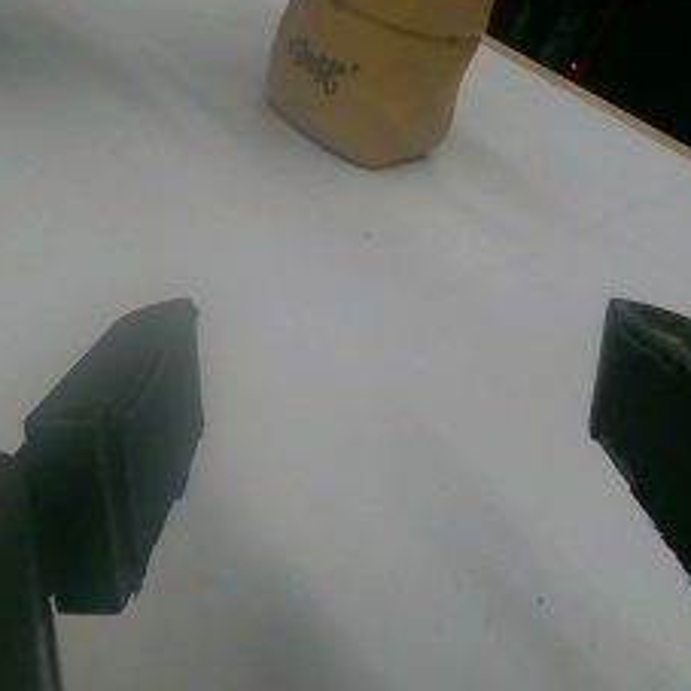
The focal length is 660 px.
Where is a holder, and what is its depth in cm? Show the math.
Pixel: (382, 65)
Opposite edges: (286, 13), (460, 76)
Apparent span = √((460 − 286)² + (76 − 13)²) = 185 px
Physical span ≈ 7.6 cm
Distance = focal length × physical span ÷ apparent span = 660 × 7.6 ÷ 185 = 27.1 cm
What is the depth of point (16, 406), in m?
0.147
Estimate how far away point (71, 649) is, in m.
0.113
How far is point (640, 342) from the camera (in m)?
0.086
